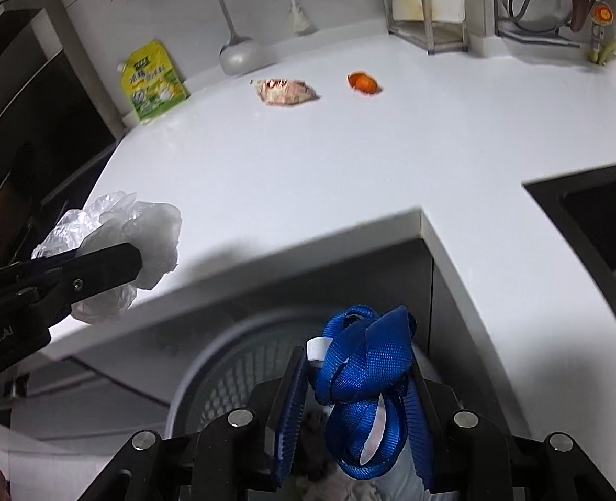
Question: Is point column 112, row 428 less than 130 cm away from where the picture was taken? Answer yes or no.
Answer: yes

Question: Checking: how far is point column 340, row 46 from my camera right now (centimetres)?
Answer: 60.4 cm

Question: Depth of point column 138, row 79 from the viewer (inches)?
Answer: 23.3 in

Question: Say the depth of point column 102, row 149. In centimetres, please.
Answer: 63.6 cm

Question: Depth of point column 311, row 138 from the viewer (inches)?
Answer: 14.0 in

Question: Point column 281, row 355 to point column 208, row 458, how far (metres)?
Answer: 0.291 m

